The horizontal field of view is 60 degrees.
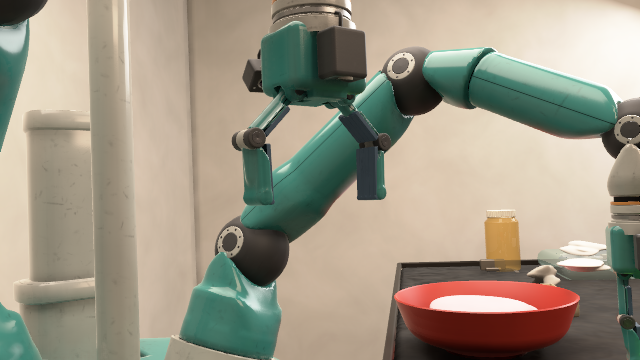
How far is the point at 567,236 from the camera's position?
2886 millimetres

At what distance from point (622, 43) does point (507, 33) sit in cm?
57.3

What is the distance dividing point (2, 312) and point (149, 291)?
206.7cm

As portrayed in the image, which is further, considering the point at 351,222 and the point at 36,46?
the point at 351,222

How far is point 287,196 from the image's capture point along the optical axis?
0.766m

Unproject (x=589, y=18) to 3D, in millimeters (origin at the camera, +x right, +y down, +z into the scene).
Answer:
(1398, -838, 2897)

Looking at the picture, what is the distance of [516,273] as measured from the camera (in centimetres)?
178.2

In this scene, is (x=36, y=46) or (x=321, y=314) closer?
(x=36, y=46)

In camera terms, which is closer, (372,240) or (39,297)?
(39,297)

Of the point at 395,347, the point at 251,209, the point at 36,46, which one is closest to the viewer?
the point at 251,209

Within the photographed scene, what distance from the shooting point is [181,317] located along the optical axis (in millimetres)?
2958

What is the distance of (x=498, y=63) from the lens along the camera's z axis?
2.208ft

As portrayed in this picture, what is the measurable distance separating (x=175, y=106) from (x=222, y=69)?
37.4 cm

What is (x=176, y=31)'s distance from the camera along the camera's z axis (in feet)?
10.082

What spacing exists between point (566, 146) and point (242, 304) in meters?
2.582

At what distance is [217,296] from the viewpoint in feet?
2.448

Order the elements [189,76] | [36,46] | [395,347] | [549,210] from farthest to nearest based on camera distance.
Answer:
[189,76] > [549,210] > [36,46] > [395,347]

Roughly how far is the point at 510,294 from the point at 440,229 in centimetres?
194.9

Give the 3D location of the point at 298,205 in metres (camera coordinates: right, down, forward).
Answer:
(-0.030, 0.035, 0.767)

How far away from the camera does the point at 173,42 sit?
119.11 inches

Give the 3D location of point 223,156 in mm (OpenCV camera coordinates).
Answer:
(-550, -134, 3184)

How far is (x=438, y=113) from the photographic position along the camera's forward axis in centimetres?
300.4

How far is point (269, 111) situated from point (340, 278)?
8.929 ft
